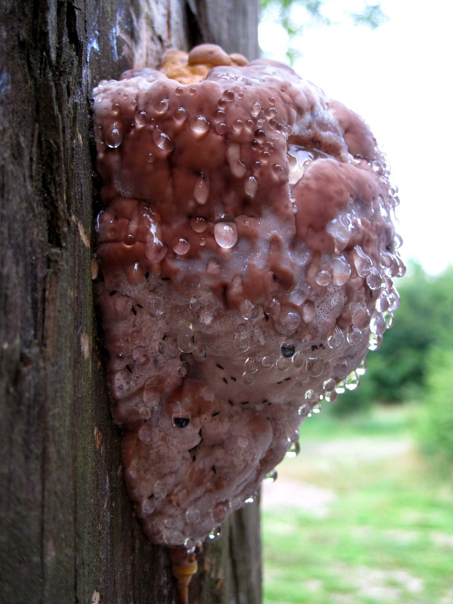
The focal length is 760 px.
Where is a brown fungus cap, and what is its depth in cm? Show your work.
Pixel: (231, 273)
Endpoints: (202, 537), (253, 62)
Span in pixels = sqrt((253 - 202)^2 + (537 - 62)^2) = 478 px
Physical span: about 13.5 cm
Distance from the camera = focal length * physical span / span in pixels = 760 * 13.5 / 478 = 21.5 cm
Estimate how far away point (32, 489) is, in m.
0.170
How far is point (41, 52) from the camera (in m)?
0.182
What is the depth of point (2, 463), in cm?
16.5
